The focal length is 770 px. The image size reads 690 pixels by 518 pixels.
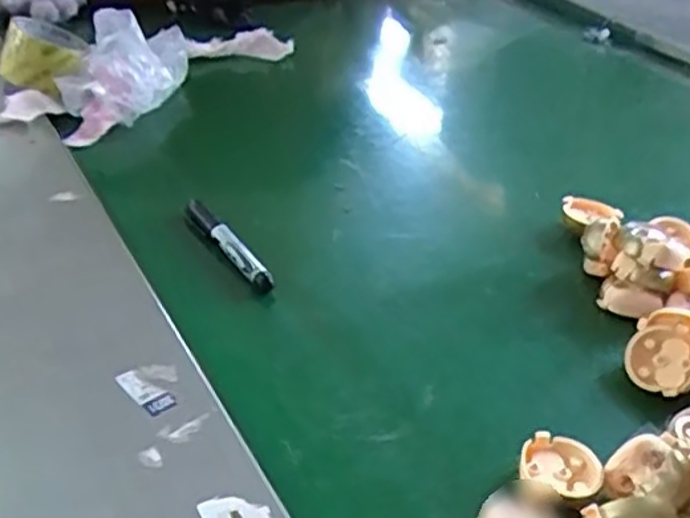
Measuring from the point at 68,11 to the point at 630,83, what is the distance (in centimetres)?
78.1

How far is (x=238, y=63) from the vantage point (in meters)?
1.00

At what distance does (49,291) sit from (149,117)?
0.37m

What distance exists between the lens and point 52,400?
1.570 feet

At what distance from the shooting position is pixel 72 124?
81.8 centimetres

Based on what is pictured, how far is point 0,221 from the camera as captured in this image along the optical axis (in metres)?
0.59

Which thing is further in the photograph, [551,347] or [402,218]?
[402,218]

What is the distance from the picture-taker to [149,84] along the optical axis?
2.755 ft

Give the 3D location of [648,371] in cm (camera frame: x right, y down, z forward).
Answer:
(21.3, 7.9, 54.3)

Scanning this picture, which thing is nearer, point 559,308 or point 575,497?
point 575,497

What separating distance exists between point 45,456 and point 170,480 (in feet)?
0.25

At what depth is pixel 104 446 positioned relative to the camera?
0.45 metres

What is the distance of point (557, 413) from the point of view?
52.2cm

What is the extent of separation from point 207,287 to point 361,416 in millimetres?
183

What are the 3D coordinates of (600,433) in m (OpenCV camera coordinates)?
(0.170, 0.116, 0.515)

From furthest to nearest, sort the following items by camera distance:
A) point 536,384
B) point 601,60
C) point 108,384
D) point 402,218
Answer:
1. point 601,60
2. point 402,218
3. point 536,384
4. point 108,384

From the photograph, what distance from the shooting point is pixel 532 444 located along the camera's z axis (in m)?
0.48

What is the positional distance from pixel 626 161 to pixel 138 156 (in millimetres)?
540

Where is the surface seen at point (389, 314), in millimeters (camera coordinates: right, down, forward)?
(34, 42, 588)

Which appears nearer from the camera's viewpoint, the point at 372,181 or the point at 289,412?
the point at 289,412

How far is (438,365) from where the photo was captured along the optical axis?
54.9 cm

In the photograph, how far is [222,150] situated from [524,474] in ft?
2.44

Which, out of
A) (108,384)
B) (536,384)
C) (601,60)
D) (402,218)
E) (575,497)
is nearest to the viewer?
(575,497)
